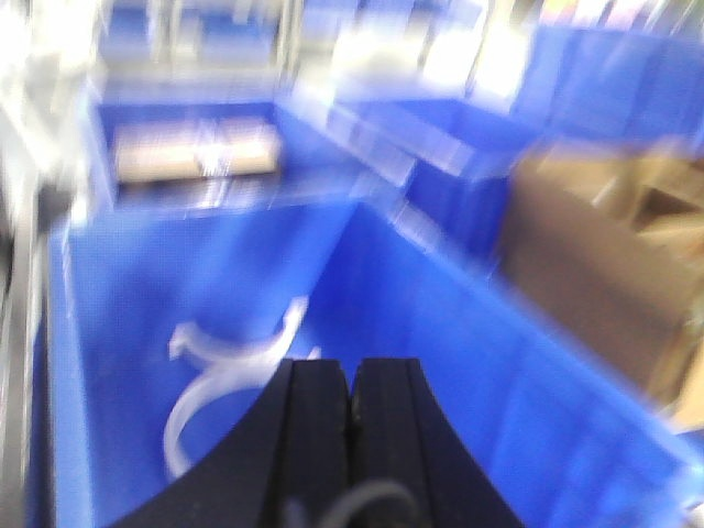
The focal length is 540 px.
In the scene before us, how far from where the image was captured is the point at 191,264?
53.7 centimetres

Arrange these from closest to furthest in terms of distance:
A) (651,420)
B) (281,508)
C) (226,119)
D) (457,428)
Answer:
(281,508), (651,420), (457,428), (226,119)

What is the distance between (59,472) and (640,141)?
1.027m

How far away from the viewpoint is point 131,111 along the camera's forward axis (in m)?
0.872

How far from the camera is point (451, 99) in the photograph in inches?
39.08

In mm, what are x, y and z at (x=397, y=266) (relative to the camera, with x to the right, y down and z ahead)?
(61, 28, 573)

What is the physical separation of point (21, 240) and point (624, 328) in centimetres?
69.4

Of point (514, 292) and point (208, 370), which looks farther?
point (514, 292)

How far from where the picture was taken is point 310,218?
1.879 ft

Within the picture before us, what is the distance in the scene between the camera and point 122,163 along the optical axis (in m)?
0.830

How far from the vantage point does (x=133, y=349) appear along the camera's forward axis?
1.798 ft

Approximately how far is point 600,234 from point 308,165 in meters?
0.437

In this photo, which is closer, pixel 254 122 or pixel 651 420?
pixel 651 420

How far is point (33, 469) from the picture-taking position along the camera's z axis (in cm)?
40.7

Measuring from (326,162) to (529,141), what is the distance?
338 mm

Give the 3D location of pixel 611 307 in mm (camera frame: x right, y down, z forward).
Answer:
(289, 72, 586)

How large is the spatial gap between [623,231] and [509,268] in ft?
0.648

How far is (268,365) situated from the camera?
1.863ft

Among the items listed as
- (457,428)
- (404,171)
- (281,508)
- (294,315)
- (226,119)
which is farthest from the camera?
(226,119)

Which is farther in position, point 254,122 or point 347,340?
point 254,122

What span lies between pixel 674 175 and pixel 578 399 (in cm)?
53.3

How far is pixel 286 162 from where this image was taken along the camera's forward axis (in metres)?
0.920

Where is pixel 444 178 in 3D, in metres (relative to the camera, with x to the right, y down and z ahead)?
(0.144, -0.084, 0.742)
